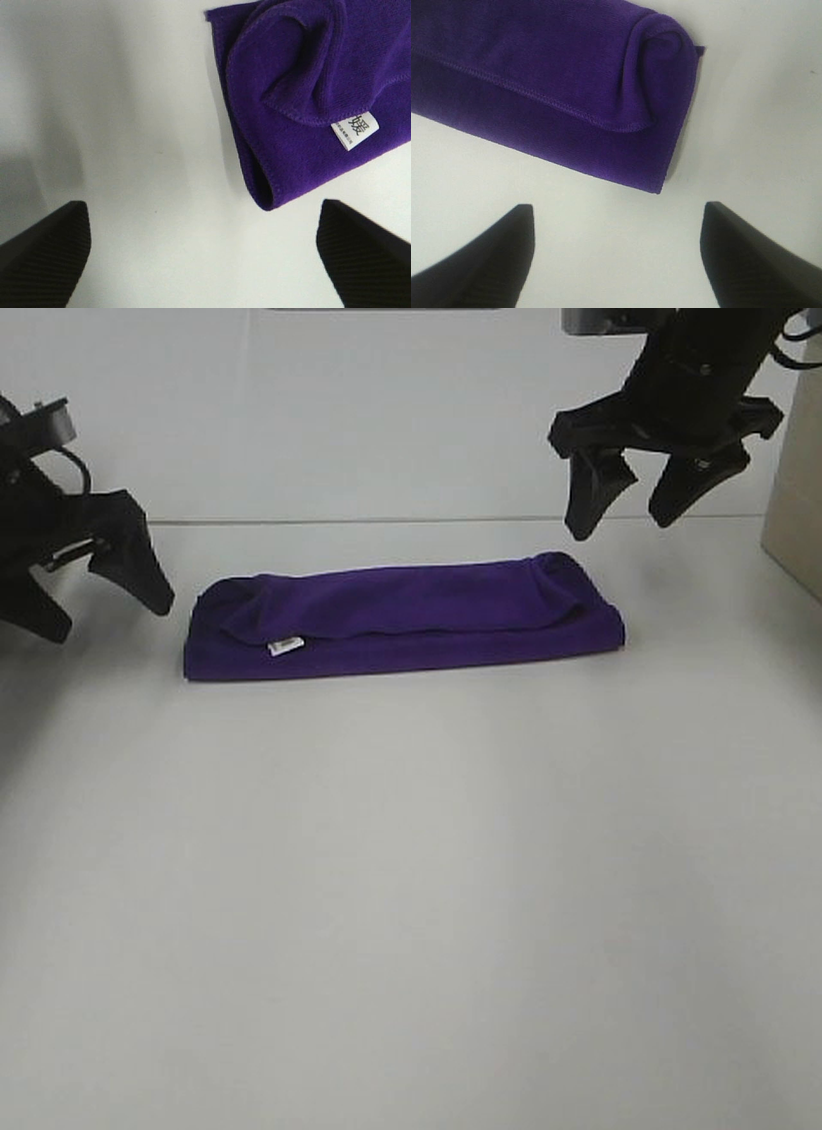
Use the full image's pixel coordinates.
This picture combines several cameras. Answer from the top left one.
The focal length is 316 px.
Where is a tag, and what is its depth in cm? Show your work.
Pixel: (354, 128)
Edge pixels: (349, 117), (364, 140)
Apparent size = sqrt((364 - 349)**2 + (140 - 117)**2) = 27 px
Actual size ~ 2.0 cm
Depth = focal length * actual size / apparent size = 316 * 2.0 / 27 = 23.4 cm
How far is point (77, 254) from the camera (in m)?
0.11
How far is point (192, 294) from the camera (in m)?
0.20
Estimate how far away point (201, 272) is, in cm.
20.3
